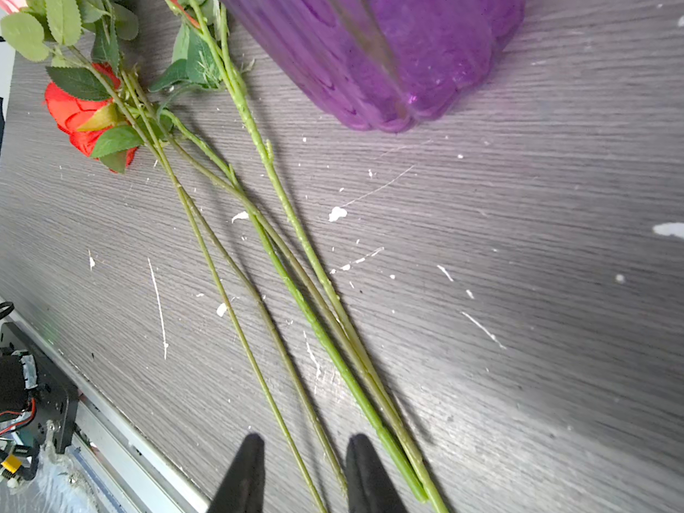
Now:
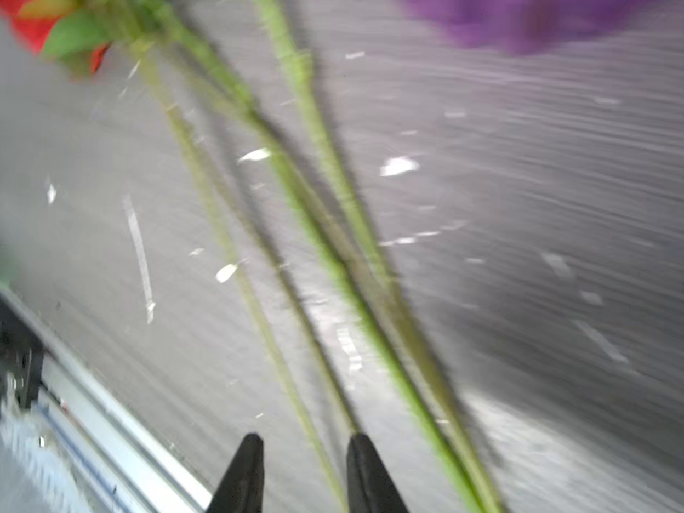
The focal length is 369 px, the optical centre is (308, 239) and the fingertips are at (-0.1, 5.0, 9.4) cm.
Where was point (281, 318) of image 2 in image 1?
[262, 340]
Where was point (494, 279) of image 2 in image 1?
[405, 289]
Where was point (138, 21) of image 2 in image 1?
[160, 127]
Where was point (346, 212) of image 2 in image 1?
[304, 250]
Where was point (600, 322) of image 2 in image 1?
[476, 311]
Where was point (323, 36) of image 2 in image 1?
[283, 129]
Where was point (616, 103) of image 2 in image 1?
[466, 157]
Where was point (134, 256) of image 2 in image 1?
[153, 305]
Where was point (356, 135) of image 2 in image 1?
[308, 194]
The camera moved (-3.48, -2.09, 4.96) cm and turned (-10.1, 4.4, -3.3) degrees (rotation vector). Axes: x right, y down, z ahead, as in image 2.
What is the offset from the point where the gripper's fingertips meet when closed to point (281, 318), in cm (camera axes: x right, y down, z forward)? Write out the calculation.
Match in image 1: (262, 340)
Lens distortion: small
Corrected for the turn = (262, 340) rotated by (10.1, -4.4, 3.3) degrees = (231, 270)
Parallax in x = 231 - 281 = -50 px
Pixels from centre = 231 - 308 = -77 px
Depth = (focal length * move right - pixels from centre * move ahead) / parallax = (369 * (-3.48) - (-77) * 4.96) / (-50) = (-1284.12 - (-381.92)) / (-50) = -902.2 / (-50) = 18.0 cm
Right of the camera ≈ -1.3 cm
Down from the camera ≈ 3.6 cm
Offset = (right, down, depth) - fingertips = (-1.3, 3.6, 18.0) - (-0.1, 5.0, 9.4) = (-1.2, -1.4, 8.6) cm
Between the fingers? no
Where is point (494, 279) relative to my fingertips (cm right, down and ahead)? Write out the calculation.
Match in image 1: (405, 289)
Lens distortion: small
Corrected for the turn = (405, 289) rotated by (10.1, -4.4, 3.3) degrees = (373, 228)
Parallax in x = 373 - 494 = -121 px
Pixels from centre = 373 - 308 = 65 px
Depth = (focal length * move right - pixels from centre * move ahead) / parallax = (369 * (-3.48) - 65 * 4.96) / (-121) = (-1284.12 - 322.4) / (-121) = -1606.52 / (-121) = 13.3 cm
Right of the camera = (x - centre x) * depth / focal length = (494 - 308) * 13.3 / 369 = 6.7 cm
Down from the camera = (y - centre y) * depth / focal length = (279 - 239) * 13.3 / 369 = 1.4 cm
Offset = (right, down, depth) - fingertips = (6.7, 1.4, 13.3) - (-0.1, 5.0, 9.4) = (6.8, -3.6, 3.9) cm
Between the fingers? no
